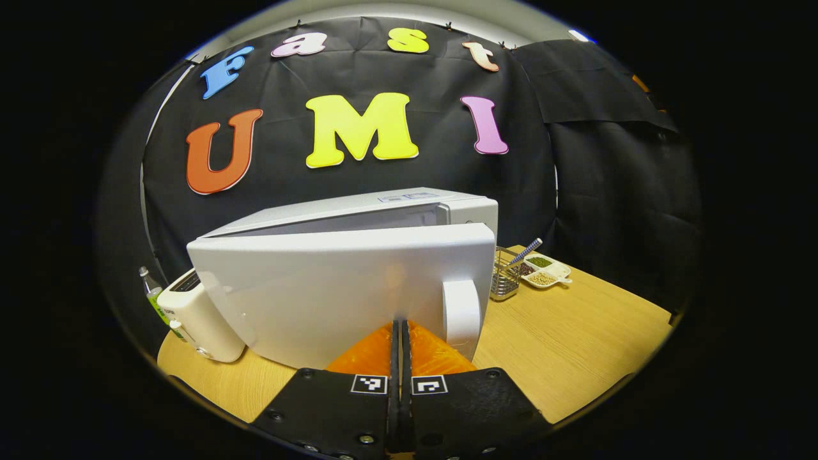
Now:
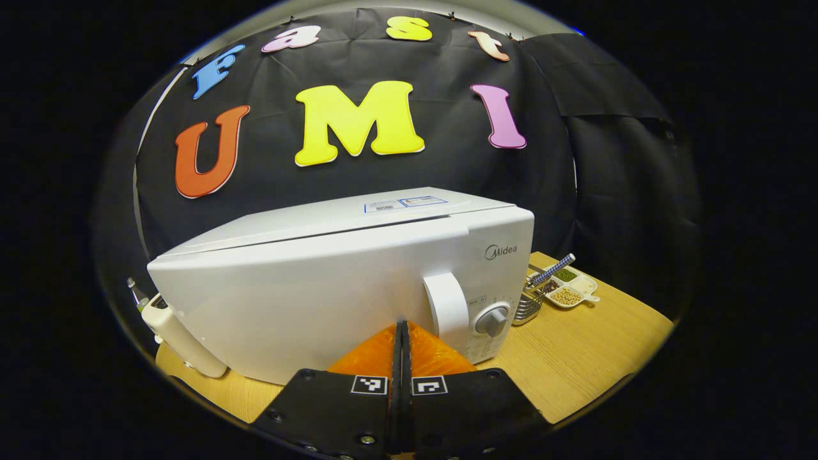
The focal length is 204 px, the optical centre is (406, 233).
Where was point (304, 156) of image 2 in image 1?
[314, 159]
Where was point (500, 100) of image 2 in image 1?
[486, 111]
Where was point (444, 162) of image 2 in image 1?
[435, 166]
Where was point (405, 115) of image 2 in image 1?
[402, 125]
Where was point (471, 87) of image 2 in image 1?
[461, 98]
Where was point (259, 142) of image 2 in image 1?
[272, 145]
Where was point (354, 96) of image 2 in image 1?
[358, 106]
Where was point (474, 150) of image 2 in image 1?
[461, 156]
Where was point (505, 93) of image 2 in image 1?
[491, 104]
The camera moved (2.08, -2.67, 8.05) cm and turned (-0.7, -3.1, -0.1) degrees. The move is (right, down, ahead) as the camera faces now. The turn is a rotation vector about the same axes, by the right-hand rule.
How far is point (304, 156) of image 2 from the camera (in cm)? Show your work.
Match in image 1: (314, 159)
Lens distortion: too large to triangulate
Depth ≈ 43.2 cm
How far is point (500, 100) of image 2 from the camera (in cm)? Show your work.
Match in image 1: (486, 111)
Lens distortion: too large to triangulate
Depth ≈ 50.8 cm
